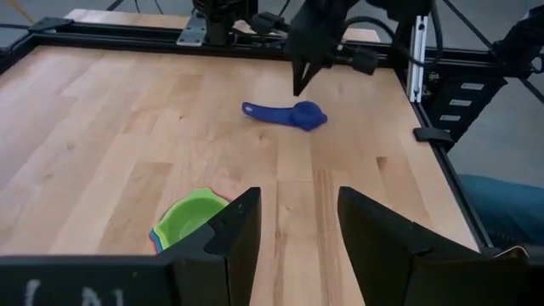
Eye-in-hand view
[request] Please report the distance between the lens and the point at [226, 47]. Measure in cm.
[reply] 53.9
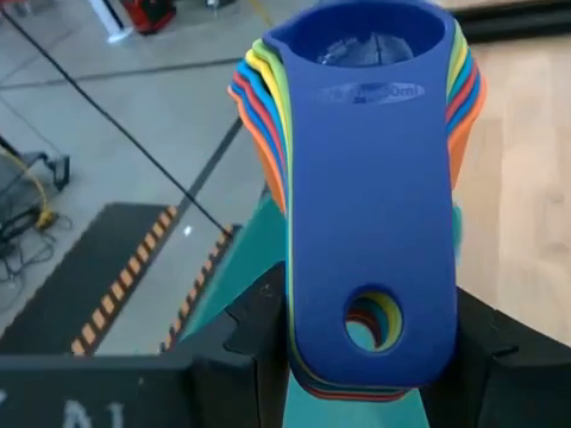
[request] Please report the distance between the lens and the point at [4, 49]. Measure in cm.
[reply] 432.5
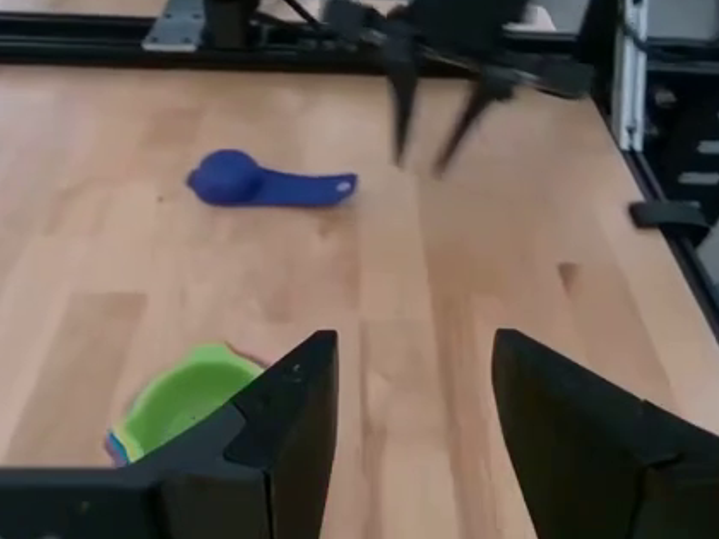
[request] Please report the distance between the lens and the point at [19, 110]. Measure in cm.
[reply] 48.8
